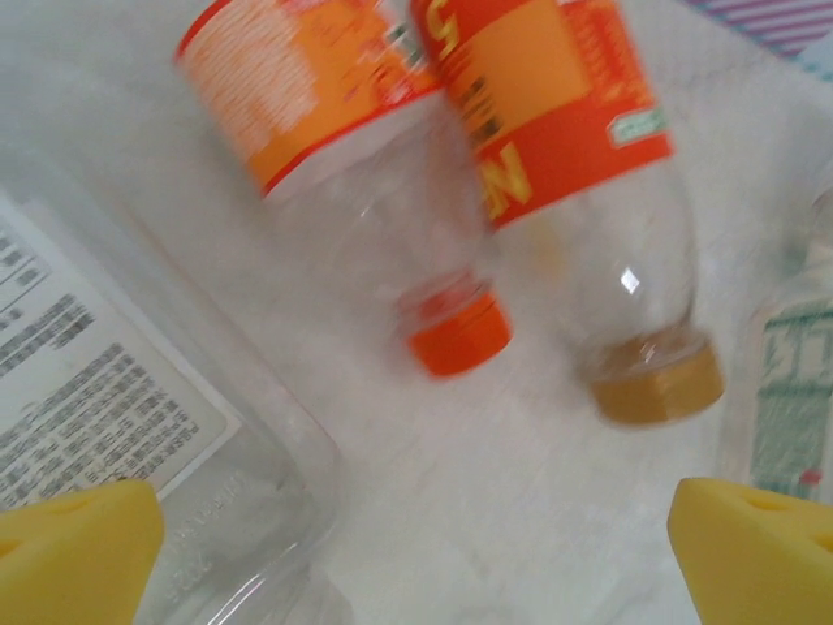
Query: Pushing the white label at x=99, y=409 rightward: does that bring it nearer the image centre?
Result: Yes.
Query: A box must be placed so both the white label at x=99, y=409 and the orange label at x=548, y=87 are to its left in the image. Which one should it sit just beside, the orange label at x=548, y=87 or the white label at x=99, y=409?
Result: The orange label.
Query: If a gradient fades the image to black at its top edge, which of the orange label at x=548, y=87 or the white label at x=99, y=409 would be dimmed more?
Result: The orange label.
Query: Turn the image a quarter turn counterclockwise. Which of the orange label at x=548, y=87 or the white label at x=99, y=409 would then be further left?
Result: The orange label.
